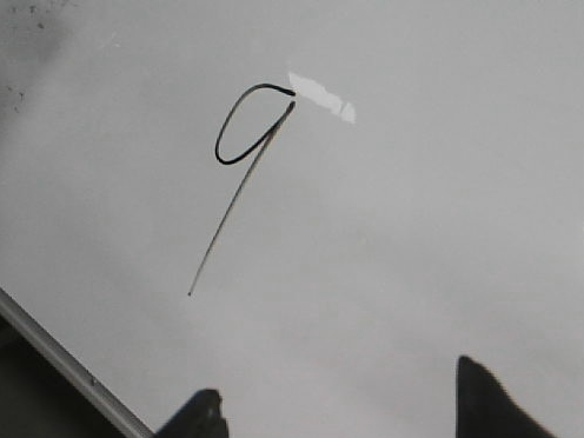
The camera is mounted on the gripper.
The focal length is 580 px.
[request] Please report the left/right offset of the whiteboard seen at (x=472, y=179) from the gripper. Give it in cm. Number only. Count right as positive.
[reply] 7.8
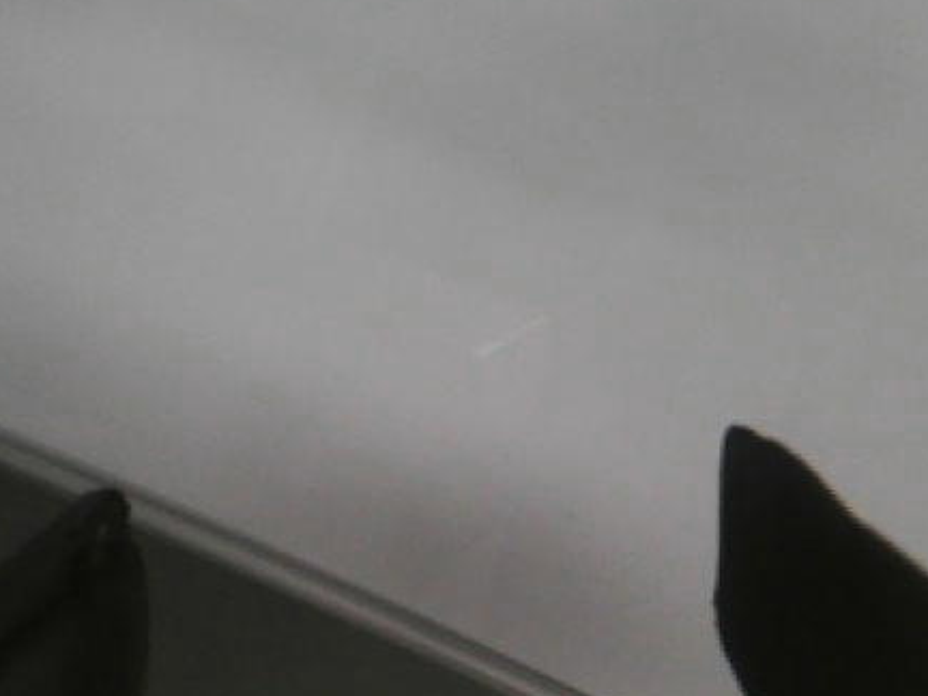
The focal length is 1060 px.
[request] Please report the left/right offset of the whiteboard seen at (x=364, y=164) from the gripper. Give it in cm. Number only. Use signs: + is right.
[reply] -2.1
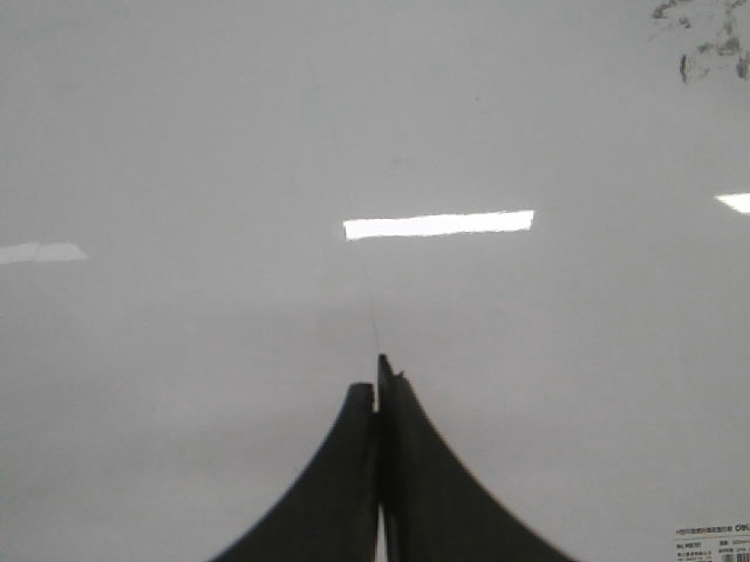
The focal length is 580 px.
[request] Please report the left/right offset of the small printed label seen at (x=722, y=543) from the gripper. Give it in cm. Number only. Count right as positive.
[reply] 17.9
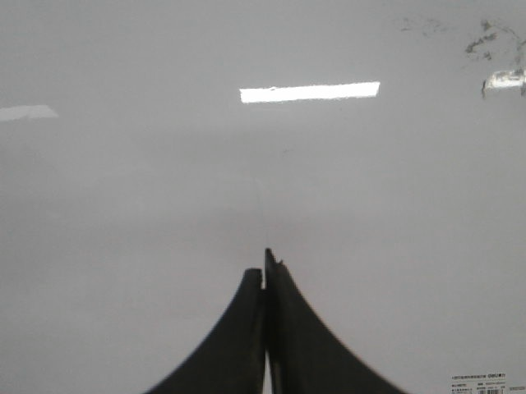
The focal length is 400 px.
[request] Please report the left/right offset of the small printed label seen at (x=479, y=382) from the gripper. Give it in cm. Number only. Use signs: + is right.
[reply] 18.6
